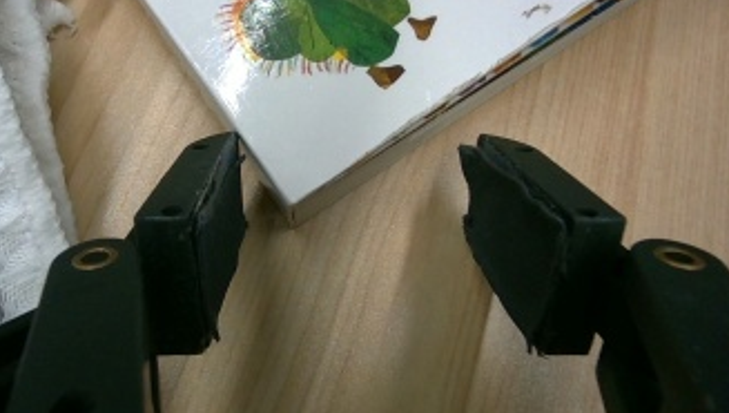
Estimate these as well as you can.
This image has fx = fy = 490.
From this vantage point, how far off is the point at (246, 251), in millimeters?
The range from the camera to the point at (246, 251) is 105 millimeters.

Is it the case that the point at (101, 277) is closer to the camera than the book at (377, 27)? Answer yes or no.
yes

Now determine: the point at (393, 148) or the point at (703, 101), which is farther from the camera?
Looking at the point at (393, 148) and the point at (703, 101), the one further back is the point at (703, 101).

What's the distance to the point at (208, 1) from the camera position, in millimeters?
Judging by eye, the point at (208, 1) is 104 millimeters from the camera.

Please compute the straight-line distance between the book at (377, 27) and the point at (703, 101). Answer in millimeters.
The straight-line distance between the book at (377, 27) and the point at (703, 101) is 89 millimeters.

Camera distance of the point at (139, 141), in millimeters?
Seen from the camera, the point at (139, 141) lies at a depth of 109 millimeters.

